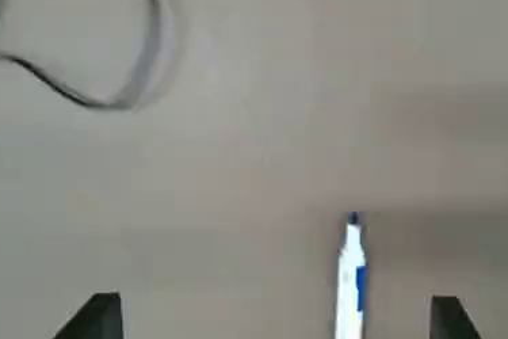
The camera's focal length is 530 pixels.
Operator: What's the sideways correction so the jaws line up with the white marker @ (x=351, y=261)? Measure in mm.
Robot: Roughly 33 mm right.
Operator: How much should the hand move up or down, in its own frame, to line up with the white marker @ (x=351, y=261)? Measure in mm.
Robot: Go 50 mm down.
